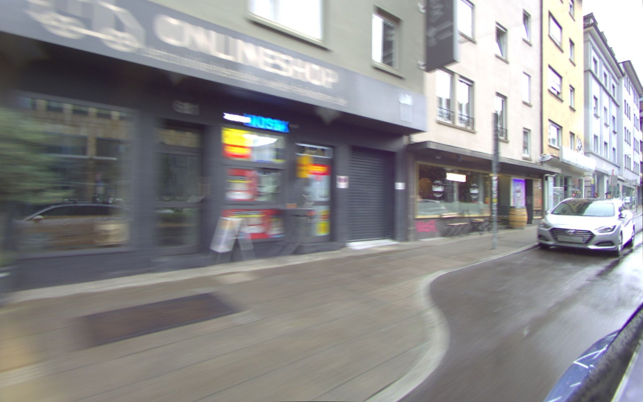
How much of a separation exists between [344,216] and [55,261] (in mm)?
5947

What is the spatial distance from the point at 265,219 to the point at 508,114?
13.0 metres

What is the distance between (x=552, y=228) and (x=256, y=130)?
8313mm

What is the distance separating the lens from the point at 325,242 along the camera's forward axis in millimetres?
8305

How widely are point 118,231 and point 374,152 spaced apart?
22.3ft

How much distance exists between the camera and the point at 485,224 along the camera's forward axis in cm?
1329

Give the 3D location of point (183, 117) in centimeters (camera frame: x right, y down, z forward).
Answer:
(-252, -144, 626)

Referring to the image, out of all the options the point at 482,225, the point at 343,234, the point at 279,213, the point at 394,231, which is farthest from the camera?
the point at 482,225

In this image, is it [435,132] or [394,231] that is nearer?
[394,231]

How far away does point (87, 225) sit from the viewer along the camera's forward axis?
257 inches

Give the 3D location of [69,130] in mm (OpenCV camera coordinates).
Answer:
(-6116, -1587, 8220)

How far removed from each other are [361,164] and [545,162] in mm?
12948

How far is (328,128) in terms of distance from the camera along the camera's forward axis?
838cm

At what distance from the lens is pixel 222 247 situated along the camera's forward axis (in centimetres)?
646

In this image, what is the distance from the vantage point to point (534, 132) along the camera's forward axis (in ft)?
54.1

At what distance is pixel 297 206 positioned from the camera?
7414 mm

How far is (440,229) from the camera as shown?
11.4 metres

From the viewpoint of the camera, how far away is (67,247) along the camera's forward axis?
5.21m

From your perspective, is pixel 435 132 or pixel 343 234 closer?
pixel 343 234

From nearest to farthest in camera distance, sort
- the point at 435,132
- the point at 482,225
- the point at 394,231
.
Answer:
the point at 394,231 → the point at 435,132 → the point at 482,225

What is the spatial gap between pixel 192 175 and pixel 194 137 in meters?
0.81

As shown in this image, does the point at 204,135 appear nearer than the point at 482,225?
Yes

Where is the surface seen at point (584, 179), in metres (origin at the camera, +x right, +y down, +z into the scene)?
(18.69, -1.19, 23.27)
